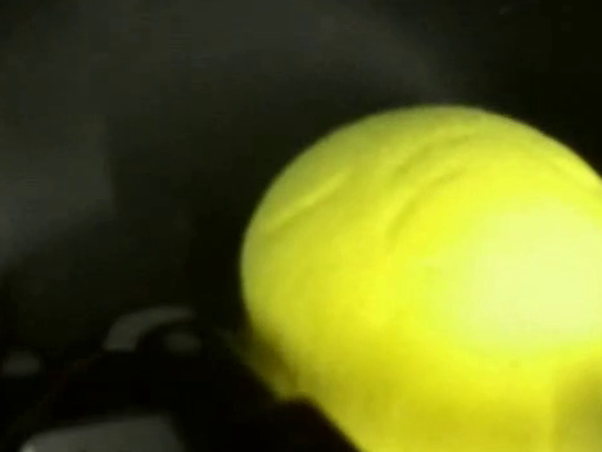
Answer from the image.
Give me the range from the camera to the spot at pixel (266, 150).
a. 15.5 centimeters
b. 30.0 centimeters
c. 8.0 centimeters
a

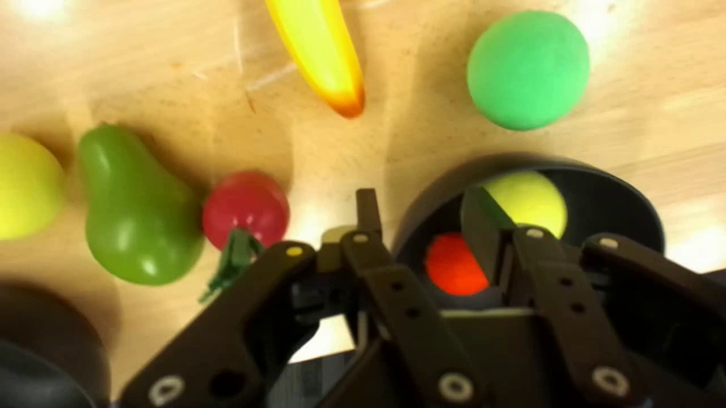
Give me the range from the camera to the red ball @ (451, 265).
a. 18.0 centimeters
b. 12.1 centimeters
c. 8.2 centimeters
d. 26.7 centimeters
d

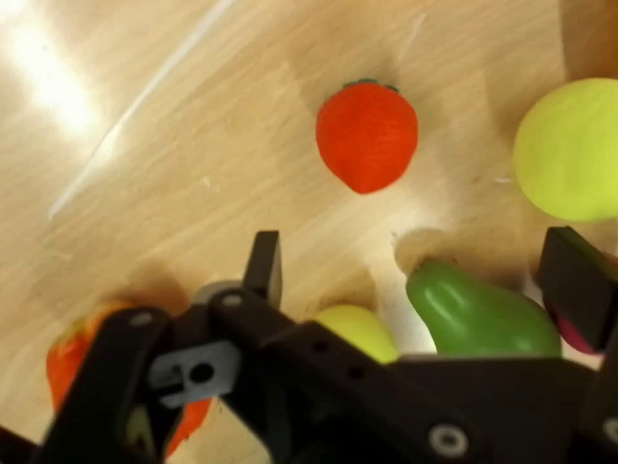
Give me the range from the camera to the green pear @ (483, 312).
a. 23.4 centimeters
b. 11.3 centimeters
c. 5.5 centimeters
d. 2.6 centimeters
a

